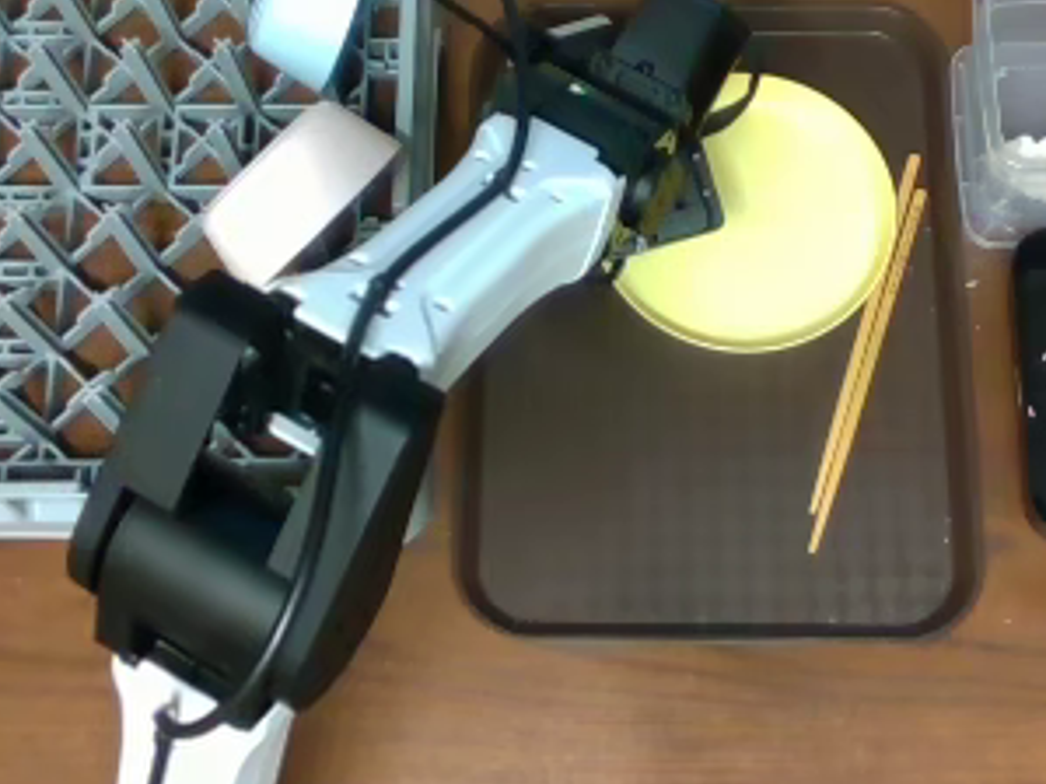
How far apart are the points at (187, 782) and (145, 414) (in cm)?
15.2
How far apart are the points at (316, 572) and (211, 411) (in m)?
0.061
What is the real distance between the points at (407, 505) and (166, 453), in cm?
8.0
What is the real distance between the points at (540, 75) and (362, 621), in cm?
25.5
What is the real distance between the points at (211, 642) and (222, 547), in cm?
3.1
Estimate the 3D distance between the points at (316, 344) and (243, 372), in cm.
3.8
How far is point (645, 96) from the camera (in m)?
0.728
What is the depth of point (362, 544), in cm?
50.2
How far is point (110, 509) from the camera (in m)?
0.521
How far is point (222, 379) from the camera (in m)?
0.506
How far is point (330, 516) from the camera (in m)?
0.501
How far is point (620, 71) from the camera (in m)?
0.731
